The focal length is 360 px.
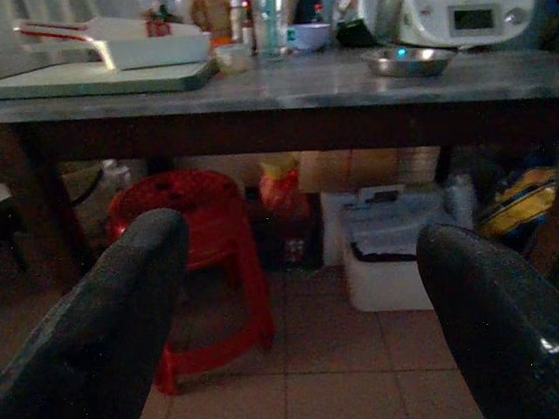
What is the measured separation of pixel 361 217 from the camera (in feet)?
3.42

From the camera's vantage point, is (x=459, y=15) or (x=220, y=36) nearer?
(x=459, y=15)

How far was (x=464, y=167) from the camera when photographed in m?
1.14

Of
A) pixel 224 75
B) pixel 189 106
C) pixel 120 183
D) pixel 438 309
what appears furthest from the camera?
pixel 120 183

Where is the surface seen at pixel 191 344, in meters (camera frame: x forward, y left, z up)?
(1.024, 0.269, -0.394)

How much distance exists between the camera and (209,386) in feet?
2.98

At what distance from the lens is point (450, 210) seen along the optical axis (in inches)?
42.55

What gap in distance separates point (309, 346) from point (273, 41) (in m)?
0.80

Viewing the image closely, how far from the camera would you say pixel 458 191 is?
3.480ft

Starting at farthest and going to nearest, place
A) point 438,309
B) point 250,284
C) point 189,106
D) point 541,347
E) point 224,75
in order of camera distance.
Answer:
point 250,284 > point 224,75 > point 189,106 > point 438,309 > point 541,347

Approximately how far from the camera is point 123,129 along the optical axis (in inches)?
22.26

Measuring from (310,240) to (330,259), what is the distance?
0.10 meters

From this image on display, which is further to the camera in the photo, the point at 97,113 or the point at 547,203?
the point at 547,203

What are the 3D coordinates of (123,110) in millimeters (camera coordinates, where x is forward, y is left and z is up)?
(519, 238, 147)

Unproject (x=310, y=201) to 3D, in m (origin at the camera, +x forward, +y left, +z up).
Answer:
(1.197, -0.091, 0.028)

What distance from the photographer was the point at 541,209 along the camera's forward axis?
0.93 meters

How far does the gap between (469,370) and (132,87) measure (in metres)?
0.62

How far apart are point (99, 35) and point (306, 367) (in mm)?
898

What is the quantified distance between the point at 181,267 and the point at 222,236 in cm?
71.0

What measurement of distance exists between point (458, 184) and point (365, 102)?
709 mm

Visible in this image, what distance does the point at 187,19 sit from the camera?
3.287 feet

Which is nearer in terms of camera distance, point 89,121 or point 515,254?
point 515,254

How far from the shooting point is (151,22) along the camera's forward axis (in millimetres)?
716
